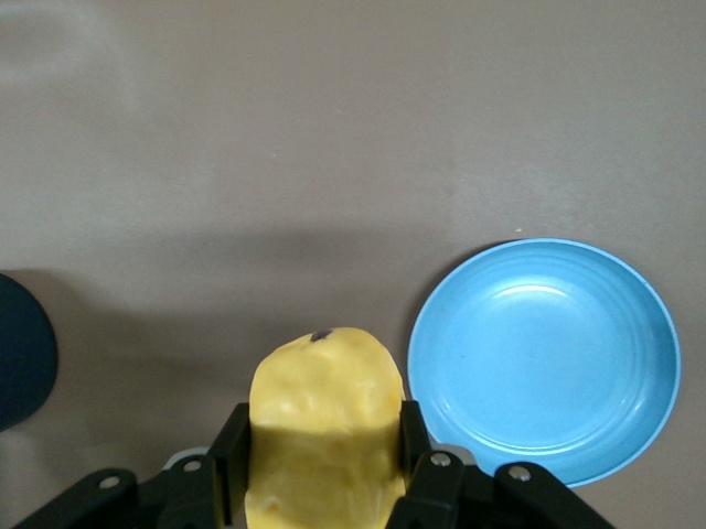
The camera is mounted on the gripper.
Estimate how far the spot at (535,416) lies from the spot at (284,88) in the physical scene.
338 mm
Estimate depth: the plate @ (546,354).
339 mm
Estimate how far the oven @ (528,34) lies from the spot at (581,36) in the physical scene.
This photo doesn't show any oven.
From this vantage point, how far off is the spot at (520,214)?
337 mm
